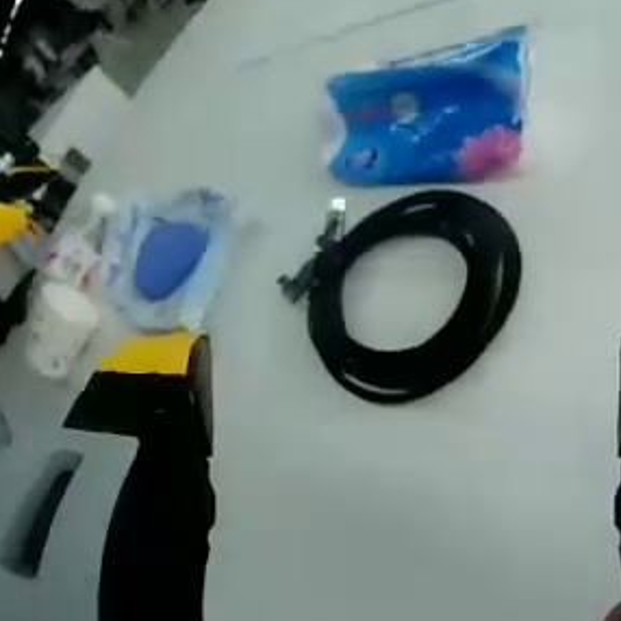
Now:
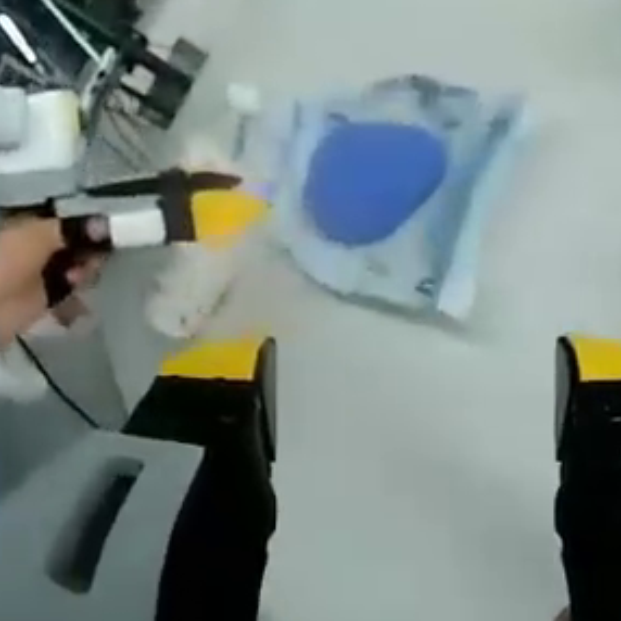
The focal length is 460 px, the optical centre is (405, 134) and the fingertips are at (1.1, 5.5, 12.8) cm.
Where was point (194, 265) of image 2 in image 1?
[63, 322]
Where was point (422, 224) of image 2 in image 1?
[189, 286]
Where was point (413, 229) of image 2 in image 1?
[185, 289]
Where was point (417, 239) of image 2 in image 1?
[186, 296]
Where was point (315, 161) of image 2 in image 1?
[142, 249]
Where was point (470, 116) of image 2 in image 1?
[219, 213]
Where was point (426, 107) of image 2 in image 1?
[203, 209]
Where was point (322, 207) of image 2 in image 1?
[142, 279]
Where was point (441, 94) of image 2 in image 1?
[210, 200]
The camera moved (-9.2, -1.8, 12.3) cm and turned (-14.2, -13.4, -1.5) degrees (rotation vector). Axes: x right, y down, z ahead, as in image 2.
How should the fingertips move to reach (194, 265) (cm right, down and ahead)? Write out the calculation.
Same point in image 1: (63, 322)
Lens distortion: too large to triangulate
Estimated depth ≈ 28.7 cm
Right of the camera ≈ -14.8 cm
Down from the camera ≈ 9.2 cm
From the fingertips = (right, down, depth) − fingertips = (-14.8, 9.2, 28.7) − (1.1, 5.5, 12.8) = (-15.9, 3.7, 15.9) cm
Between the fingers? no
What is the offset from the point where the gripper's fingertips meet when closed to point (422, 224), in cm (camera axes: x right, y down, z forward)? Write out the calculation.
Same point in image 1: (189, 286)
Lens distortion: too large to triangulate
Estimated depth ≈ 21.6 cm
Right of the camera = (x − centre x) × depth / focal length = (422 − 405) × 21.6 / 460 = 0.8 cm
Down from the camera = (y − centre y) × depth / focal length = (224 − 134) × 21.6 / 460 = 4.2 cm
From the fingertips = (right, down, depth) − fingertips = (0.8, 4.2, 21.6) − (1.1, 5.5, 12.8) = (-0.3, -1.3, 8.8) cm
Between the fingers? no
